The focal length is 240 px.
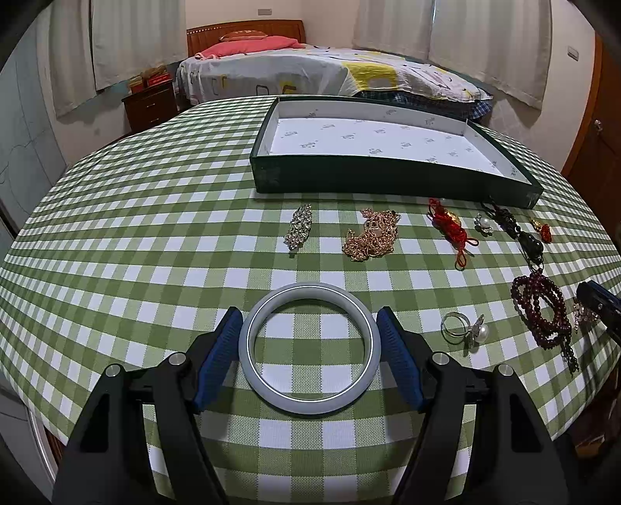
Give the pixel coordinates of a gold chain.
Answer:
(372,235)

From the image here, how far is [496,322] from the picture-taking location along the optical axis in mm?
119

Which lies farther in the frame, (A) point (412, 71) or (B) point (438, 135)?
(A) point (412, 71)

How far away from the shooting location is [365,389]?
9.9cm

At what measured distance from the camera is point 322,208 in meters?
0.185

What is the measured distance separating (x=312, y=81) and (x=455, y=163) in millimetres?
527

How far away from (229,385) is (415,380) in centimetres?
8.5

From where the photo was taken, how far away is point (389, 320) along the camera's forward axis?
101 mm

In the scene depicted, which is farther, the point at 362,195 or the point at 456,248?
the point at 362,195

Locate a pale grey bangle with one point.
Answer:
(306,406)

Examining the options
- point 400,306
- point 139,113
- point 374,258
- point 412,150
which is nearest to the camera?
point 400,306

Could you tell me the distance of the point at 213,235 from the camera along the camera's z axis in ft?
0.543

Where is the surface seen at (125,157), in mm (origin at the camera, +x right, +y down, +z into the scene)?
(-294, -150, 276)

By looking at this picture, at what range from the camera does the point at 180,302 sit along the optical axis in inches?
5.08

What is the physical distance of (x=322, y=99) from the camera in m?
0.308

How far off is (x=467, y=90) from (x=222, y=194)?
60.31 inches

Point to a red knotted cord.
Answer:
(450,229)

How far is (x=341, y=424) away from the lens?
0.089 m

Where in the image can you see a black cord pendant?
[520, 233]

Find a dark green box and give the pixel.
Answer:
(349, 174)

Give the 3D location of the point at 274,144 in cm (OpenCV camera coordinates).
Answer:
(-4.2, -12.6, 26.0)

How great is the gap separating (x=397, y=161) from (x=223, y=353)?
0.571 feet

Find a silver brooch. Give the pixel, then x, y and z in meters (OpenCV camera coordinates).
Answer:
(298,227), at (-0.008, -0.018, 0.168)
